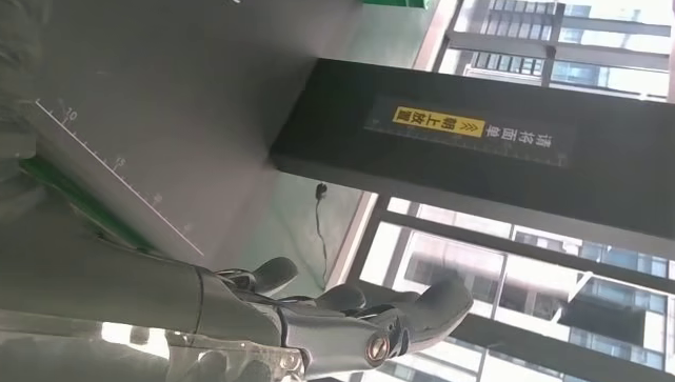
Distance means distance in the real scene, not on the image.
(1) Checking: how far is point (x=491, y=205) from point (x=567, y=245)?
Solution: 2.870 m
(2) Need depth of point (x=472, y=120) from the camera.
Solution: 0.443 m
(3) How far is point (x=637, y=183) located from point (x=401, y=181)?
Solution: 0.203 m
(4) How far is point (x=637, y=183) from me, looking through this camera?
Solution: 0.381 m
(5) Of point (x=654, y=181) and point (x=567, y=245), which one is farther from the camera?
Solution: Point (x=567, y=245)
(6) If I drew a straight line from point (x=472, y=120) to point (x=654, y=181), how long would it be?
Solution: 0.164 m
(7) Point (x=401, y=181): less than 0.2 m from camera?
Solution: No
